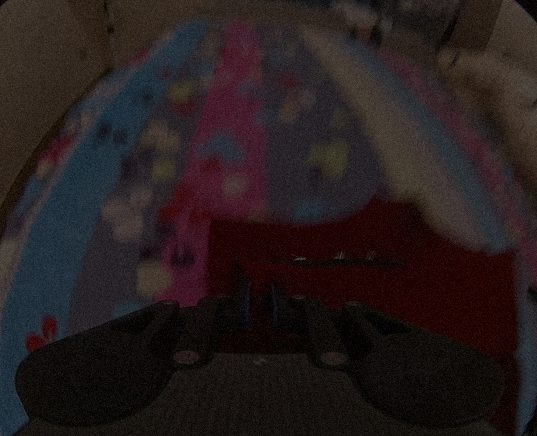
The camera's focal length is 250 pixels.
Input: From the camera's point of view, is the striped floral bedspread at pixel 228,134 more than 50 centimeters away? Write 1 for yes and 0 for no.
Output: 0
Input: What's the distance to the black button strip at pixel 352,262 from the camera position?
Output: ~23.7 centimeters
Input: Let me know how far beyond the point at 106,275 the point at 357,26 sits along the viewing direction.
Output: ~98.2 centimeters
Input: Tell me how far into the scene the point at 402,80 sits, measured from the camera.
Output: ~72.4 centimeters
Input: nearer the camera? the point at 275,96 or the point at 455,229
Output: the point at 455,229
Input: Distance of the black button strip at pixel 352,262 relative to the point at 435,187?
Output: ~29.3 centimeters
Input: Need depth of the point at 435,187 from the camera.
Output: ~37.9 centimeters
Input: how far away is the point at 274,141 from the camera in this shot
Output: ~37.9 centimeters
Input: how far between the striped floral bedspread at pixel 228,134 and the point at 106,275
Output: ~27.3 centimeters
